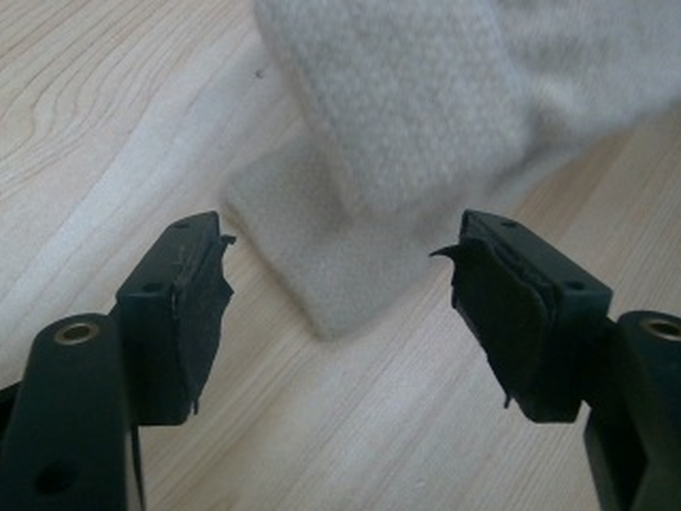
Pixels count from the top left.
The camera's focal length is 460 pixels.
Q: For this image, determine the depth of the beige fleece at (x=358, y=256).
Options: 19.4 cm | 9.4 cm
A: 19.4 cm
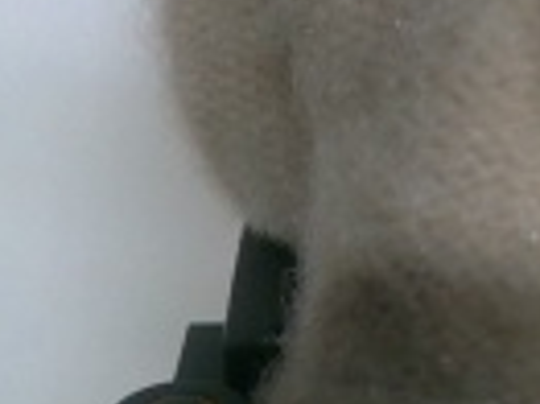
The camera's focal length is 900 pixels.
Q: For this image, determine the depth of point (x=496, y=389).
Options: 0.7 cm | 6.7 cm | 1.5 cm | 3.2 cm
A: 6.7 cm
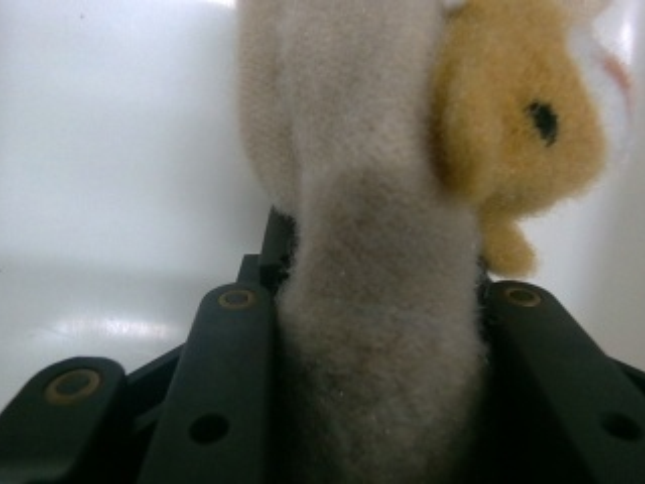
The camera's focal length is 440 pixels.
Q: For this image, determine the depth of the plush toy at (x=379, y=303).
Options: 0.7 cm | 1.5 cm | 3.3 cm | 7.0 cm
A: 7.0 cm
